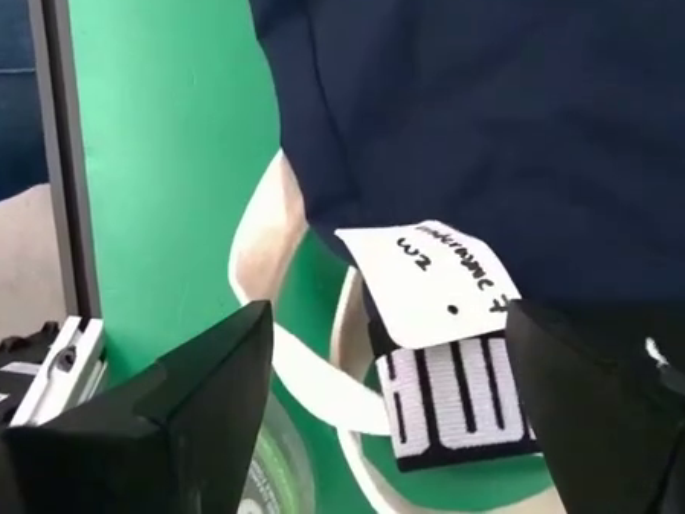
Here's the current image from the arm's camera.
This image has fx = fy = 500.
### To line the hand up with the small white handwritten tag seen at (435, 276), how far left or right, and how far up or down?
1.0 centimeters to the right and 0.6 centimeters up

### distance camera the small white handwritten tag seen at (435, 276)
~11.8 centimeters

